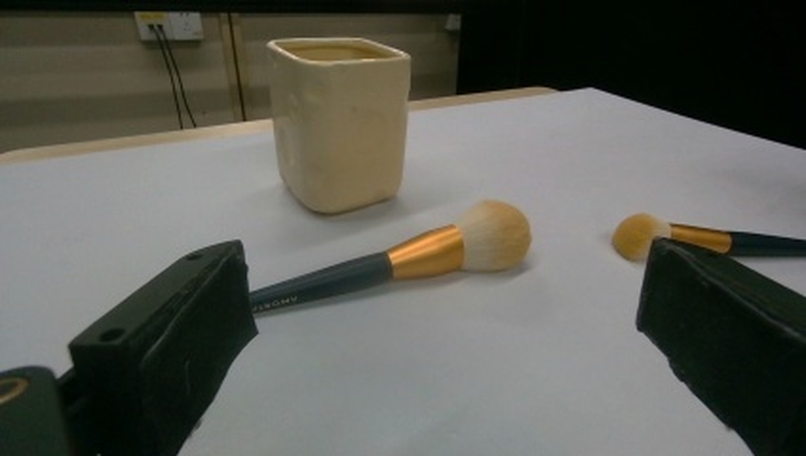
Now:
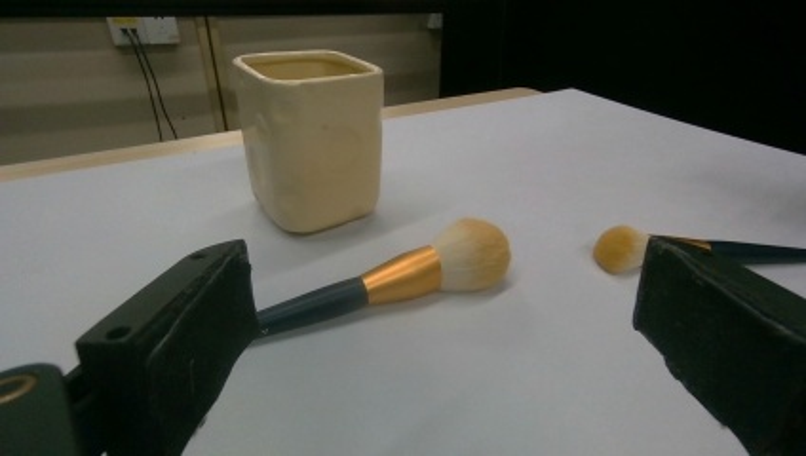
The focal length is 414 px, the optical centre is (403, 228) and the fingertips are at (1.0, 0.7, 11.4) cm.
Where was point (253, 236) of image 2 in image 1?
[280, 216]
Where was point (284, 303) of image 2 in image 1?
[311, 273]
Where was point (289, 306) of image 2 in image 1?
[317, 276]
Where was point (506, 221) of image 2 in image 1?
[527, 205]
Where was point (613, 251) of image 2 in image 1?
[632, 238]
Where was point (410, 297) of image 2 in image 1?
[433, 274]
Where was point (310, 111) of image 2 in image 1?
[341, 92]
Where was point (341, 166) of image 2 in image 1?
[368, 148]
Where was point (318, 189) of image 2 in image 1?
[345, 169]
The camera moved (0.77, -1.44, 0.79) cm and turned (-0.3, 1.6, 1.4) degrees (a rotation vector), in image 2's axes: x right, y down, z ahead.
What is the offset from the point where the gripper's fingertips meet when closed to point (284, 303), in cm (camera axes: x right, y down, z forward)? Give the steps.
Same point in image 1: (311, 273)
Lens distortion: small
Without the rotation = (311, 273) rotated by (0.3, -1.6, -1.4) degrees = (300, 273)
Shift in y = 273 - 303 = -30 px
Pixels from centre = 273 - 228 = 45 px
Depth = (focal length · move down - pixels from centre · move ahead) / shift = (414 · (-1.44) - 45 · 0.79) / (-30) = (-596.16 - 35.55) / (-30) = -631.71 / (-30) = 21.1 cm
Right of the camera = (x - centre x) · depth / focal length = (284 - 403) · 21.1 / 414 = -6.1 cm
Down from the camera = (y - centre y) · depth / focal length = (303 - 228) · 21.1 / 414 = 3.8 cm
Offset = (right, down, depth) - fingertips = (-6.1, 3.8, 21.1) - (1.0, 0.7, 11.4) = (-7.1, 3.1, 9.7) cm
Between the fingers? no
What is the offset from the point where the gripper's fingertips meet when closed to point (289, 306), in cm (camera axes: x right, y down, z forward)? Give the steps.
Same point in image 1: (317, 276)
Lens distortion: small
Without the rotation = (317, 276) rotated by (0.3, -1.6, -1.4) degrees = (306, 276)
Shift in y = 276 - 306 = -30 px
Pixels from centre = 276 - 228 = 48 px
Depth = (focal length · move down - pixels from centre · move ahead) / shift = (414 · (-1.44) - 48 · 0.79) / (-30) = (-596.16 - 37.92) / (-30) = -634.08 / (-30) = 21.1 cm
Right of the camera = (x - centre x) · depth / focal length = (289 - 403) · 21.1 / 414 = -5.8 cm
Down from the camera = (y - centre y) · depth / focal length = (306 - 228) · 21.1 / 414 = 4.0 cm
Offset = (right, down, depth) - fingertips = (-5.8, 4.0, 21.1) - (1.0, 0.7, 11.4) = (-6.8, 3.3, 9.7) cm
Between the fingers? no
